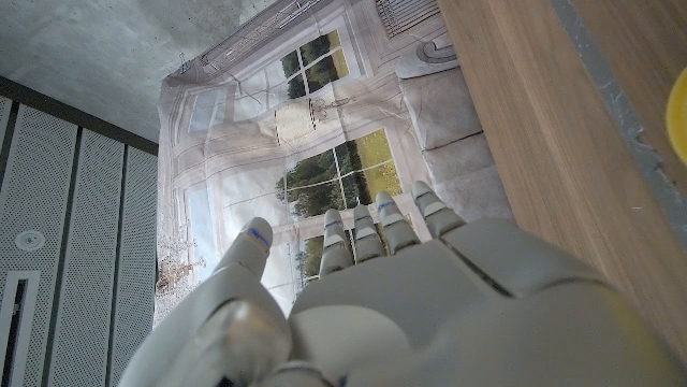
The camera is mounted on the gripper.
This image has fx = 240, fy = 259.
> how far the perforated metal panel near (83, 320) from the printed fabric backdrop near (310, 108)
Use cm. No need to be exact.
123 centimetres
